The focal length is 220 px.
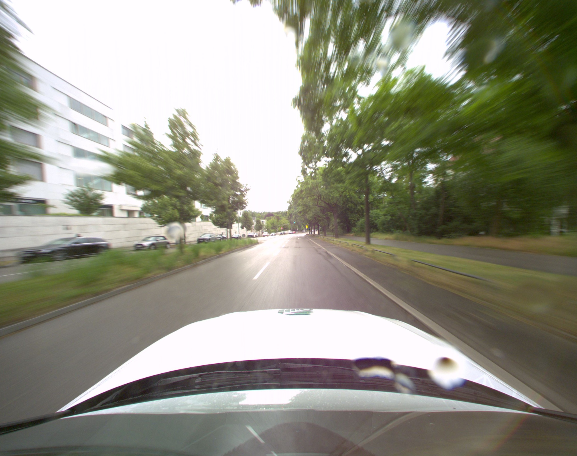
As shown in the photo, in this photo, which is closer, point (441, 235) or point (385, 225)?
point (441, 235)

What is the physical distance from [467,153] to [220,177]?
32.7ft

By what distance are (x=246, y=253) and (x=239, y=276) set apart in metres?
8.07

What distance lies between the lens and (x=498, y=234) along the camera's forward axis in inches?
485

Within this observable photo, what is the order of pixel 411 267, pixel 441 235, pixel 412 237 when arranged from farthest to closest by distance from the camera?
1. pixel 412 237
2. pixel 441 235
3. pixel 411 267

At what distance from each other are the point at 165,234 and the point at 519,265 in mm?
40025

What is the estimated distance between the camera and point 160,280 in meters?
7.03

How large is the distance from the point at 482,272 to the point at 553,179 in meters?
8.37

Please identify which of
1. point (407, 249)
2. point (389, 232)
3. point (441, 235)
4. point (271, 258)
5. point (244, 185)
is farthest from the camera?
point (389, 232)

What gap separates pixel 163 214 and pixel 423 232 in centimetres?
2761

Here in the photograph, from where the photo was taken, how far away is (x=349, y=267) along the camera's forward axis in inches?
318

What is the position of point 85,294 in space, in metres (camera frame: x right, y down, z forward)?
(-4.74, 1.53, 4.93)

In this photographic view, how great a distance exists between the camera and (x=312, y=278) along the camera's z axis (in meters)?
6.67

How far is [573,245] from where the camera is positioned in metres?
7.27

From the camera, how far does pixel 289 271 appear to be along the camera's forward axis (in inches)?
314

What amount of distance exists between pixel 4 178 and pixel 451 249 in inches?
858

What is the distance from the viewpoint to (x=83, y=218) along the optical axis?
863 inches

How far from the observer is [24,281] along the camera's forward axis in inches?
216

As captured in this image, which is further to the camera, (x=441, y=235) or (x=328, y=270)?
(x=441, y=235)

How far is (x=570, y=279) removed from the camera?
3872 mm

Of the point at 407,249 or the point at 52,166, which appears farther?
the point at 407,249

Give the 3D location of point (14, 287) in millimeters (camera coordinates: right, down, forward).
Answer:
(-6479, 1394, 5028)

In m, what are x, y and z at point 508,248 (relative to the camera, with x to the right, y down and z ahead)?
(9.17, 0.93, 9.18)
